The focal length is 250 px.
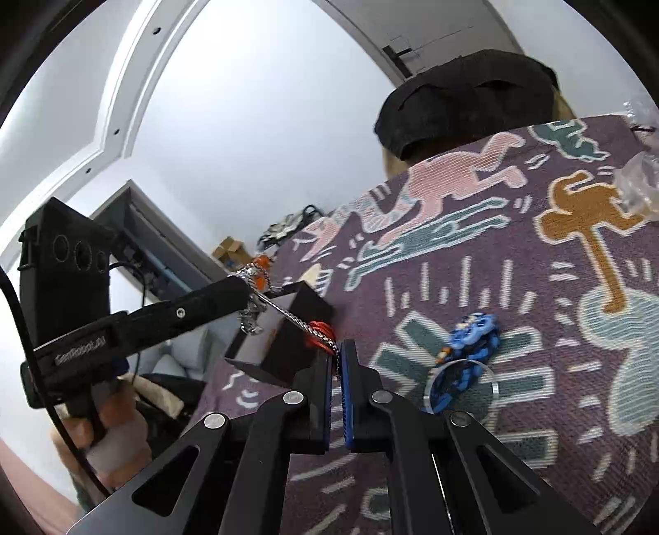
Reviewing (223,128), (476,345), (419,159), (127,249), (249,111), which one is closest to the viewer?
(476,345)

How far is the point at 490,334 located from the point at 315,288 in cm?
28.2

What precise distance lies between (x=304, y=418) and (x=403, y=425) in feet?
0.11

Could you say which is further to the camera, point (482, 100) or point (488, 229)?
point (482, 100)

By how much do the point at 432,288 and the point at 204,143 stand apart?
2240 mm

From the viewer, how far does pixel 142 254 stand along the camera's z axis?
2.74m

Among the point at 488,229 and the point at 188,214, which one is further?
the point at 188,214

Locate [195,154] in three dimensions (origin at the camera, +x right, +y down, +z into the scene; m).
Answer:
(-1.230, -1.145, 1.808)

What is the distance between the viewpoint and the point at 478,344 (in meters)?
0.16

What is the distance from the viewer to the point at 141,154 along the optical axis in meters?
1.85

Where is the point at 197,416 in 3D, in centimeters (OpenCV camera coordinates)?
(-22.8, 22.3, 33.7)

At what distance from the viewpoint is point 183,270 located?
265.8cm

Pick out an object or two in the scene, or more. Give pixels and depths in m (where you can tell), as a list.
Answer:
- silver chain (288, 315)
- blue braided keychain (473, 341): 0.153 m

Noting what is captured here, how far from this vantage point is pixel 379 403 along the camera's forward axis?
3.04 inches

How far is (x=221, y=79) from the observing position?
1.27 meters

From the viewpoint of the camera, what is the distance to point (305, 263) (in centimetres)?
49.4

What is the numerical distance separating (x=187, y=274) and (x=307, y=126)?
2.21m

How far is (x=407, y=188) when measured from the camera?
38.2 centimetres
